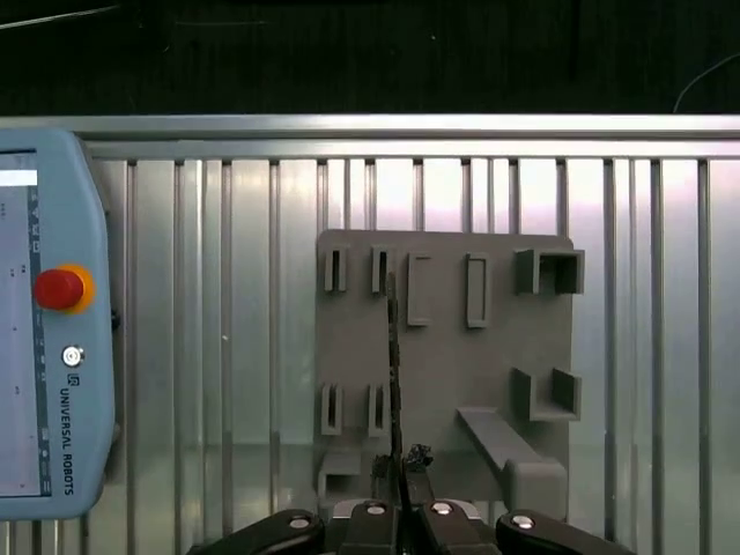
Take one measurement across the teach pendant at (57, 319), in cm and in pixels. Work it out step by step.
Actual span ≈ 28.8 cm
Edges: (57, 131), (57, 518)
Apparent span = 518 − 131 = 387 px
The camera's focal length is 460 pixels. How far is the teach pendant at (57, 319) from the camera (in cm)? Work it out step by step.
Distance = focal length × actual span / apparent span = 460 × 28.8 / 387 = 34.2 cm
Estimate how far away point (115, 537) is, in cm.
37.6
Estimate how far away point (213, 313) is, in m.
0.376
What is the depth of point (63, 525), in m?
0.377
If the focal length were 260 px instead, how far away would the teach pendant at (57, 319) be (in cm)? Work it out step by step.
Distance = focal length × actual span / apparent span = 260 × 28.8 / 387 = 19.3 cm
